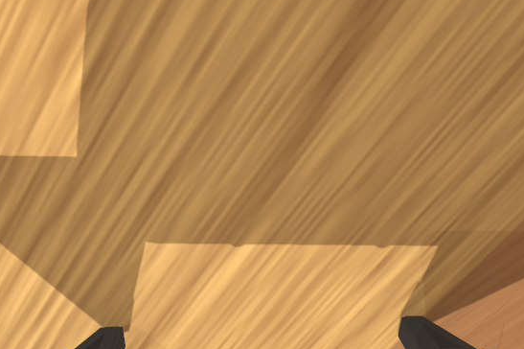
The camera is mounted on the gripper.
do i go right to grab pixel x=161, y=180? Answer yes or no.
No

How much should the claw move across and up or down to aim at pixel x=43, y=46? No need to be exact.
Left 0.04 m; up 0.07 m

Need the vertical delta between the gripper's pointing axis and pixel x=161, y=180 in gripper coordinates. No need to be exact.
Up 0.04 m

